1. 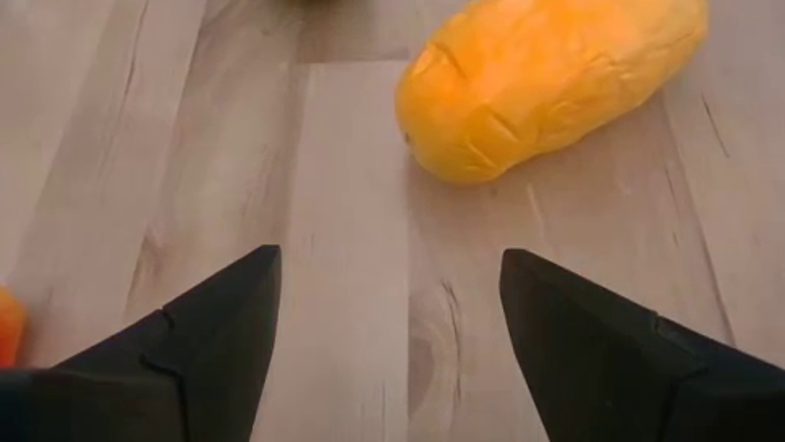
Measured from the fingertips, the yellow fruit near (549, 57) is 76 mm away.
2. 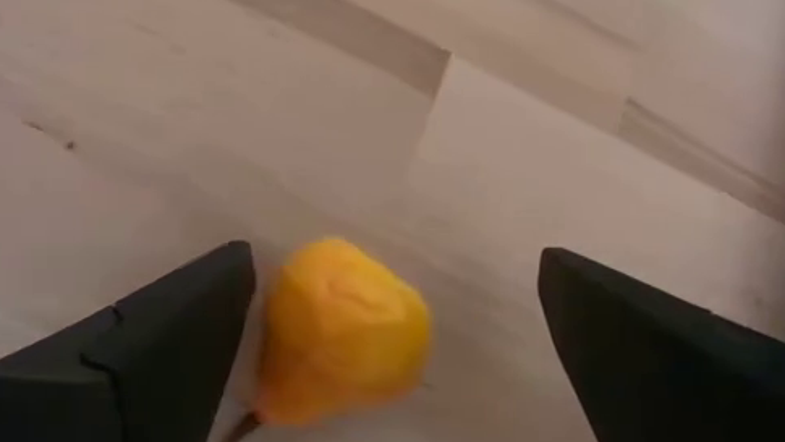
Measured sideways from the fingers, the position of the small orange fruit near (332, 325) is 14 mm left.
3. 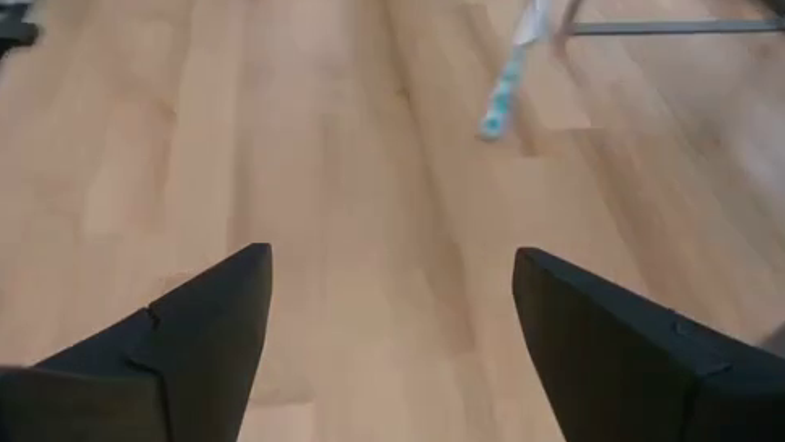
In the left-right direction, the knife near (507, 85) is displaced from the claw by 112 mm right.
